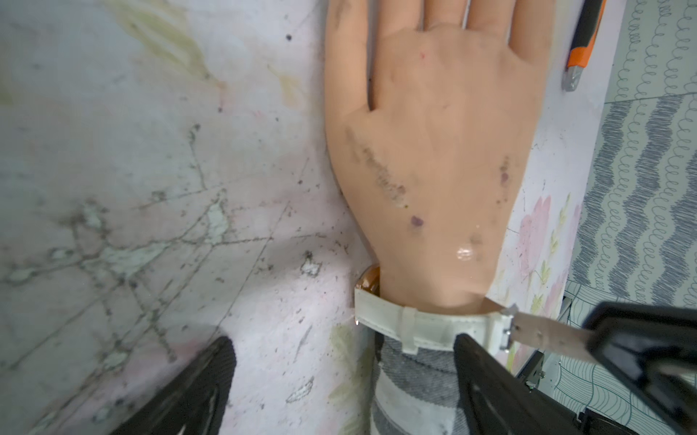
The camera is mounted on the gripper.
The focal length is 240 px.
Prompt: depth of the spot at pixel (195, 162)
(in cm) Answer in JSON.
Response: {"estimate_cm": 7.9}

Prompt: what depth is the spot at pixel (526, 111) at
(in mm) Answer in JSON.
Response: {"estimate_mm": 103}

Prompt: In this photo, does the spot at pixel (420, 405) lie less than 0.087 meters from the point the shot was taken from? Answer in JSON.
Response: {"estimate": false}

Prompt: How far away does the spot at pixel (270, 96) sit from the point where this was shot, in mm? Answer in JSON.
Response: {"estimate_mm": 88}

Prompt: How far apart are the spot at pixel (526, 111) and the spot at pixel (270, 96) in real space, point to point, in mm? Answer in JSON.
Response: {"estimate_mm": 105}

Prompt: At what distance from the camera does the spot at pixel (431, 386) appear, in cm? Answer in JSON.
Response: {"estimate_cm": 11.2}

